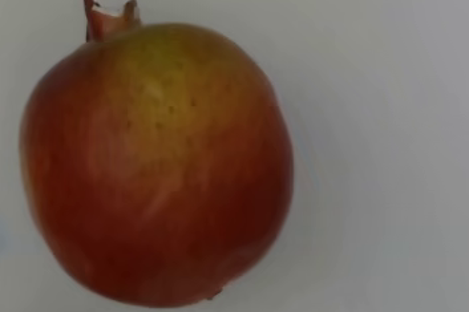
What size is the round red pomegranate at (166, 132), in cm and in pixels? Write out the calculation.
Physical span ≈ 7.7 cm
Edge pixels: (105, 296), (205, 30)
Span in pixels = √((205 − 105)² + (296 − 30)²) = 284 px
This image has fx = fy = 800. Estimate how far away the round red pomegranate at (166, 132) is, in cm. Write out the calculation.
Depth = focal length × physical span ÷ span in pixels = 800 × 7.7 ÷ 284 = 21.7 cm
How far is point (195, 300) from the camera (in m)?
0.232
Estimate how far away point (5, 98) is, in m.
0.269
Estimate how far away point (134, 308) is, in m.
0.272
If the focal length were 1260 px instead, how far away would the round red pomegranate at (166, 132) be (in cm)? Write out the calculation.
Depth = focal length × physical span ÷ span in pixels = 1260 × 7.7 ÷ 284 = 34.2 cm
